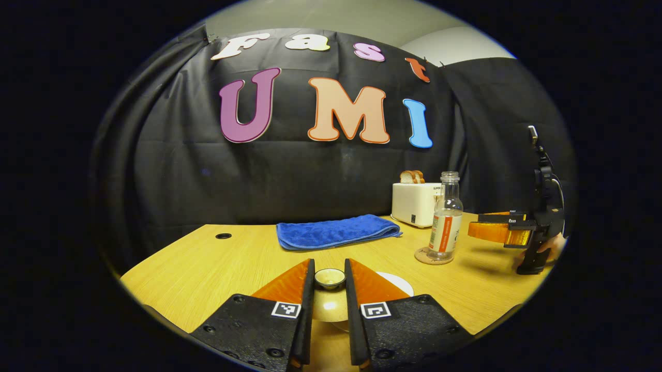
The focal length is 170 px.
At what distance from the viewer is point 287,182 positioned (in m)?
0.59

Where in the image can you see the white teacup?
(398, 281)

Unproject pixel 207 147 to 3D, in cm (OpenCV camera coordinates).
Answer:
(-46.9, -18.3, 49.0)

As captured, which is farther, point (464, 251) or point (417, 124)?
point (417, 124)

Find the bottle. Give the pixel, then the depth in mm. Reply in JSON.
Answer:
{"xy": [444, 217], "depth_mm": 248}

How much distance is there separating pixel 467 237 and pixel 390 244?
0.782 feet

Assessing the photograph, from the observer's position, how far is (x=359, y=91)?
0.59 m

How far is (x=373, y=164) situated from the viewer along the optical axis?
650 millimetres

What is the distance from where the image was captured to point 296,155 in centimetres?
58.2

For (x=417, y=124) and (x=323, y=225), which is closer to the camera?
(x=323, y=225)

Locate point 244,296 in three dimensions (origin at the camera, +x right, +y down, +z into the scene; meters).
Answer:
(-0.050, 0.071, 0.067)

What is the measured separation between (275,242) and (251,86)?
64.0 centimetres

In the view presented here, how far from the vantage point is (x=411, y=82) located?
2.084 ft

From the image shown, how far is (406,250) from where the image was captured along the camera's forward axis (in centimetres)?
33.7

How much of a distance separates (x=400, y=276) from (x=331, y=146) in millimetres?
526

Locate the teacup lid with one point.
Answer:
[330,303]

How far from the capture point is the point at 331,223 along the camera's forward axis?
1.701 ft

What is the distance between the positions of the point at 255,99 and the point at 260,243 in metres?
0.55

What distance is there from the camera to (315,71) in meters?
0.54

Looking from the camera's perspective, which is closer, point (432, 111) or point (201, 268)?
point (201, 268)
